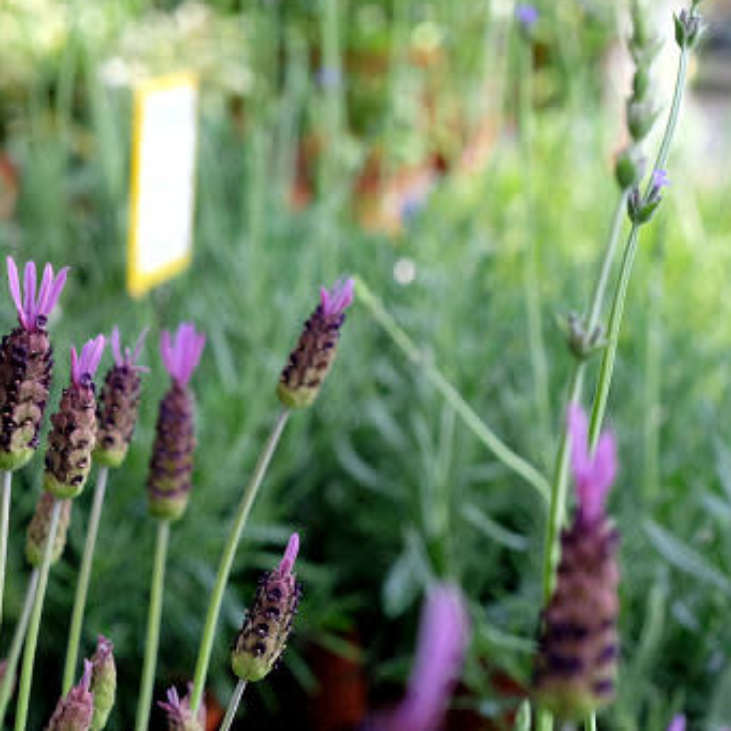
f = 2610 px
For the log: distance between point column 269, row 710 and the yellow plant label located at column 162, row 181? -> 22.2 cm.
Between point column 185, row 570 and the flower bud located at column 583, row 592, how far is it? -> 53.7 cm.
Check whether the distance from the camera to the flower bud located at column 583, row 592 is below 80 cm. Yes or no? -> Yes.
